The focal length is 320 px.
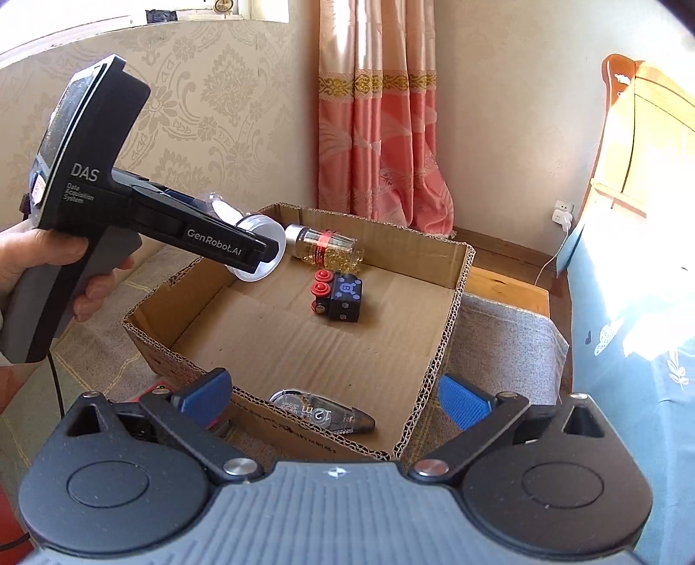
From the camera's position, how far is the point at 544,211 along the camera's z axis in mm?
1164

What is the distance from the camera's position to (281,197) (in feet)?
2.58

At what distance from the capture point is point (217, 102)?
477 mm

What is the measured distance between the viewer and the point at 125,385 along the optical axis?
11.12 inches

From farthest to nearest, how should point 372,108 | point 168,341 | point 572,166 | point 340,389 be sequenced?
point 572,166
point 372,108
point 168,341
point 340,389

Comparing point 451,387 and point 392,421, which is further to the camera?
point 392,421

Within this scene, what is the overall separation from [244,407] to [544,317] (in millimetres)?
348

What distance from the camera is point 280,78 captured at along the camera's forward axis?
0.60m

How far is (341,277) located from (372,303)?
4.5 cm

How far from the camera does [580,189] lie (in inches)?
40.10

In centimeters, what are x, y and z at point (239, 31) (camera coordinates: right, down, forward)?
(-18.3, -50.4, 43.5)

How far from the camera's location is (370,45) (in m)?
0.60

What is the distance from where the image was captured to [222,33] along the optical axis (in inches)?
15.93

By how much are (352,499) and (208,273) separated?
32.2cm

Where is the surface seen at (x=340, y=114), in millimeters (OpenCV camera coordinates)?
(11, -472, 737)

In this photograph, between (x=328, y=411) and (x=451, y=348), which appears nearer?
(x=328, y=411)

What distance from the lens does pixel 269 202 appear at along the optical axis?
2.449ft

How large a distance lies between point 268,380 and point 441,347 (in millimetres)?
150

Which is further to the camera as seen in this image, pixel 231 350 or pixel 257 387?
pixel 231 350

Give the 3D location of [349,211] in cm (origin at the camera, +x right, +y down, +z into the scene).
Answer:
(4.0, -26.0, 95.0)

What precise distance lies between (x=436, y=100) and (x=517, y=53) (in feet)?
1.33

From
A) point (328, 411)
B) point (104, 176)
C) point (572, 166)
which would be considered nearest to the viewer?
point (104, 176)

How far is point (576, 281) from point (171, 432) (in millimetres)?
1201
